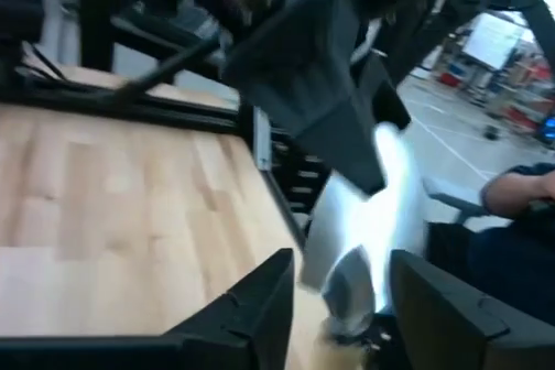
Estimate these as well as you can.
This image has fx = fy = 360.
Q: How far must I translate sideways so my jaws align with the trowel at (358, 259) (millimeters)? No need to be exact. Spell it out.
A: eleven millimetres right
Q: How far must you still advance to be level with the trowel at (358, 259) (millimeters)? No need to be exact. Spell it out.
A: forty-three millimetres
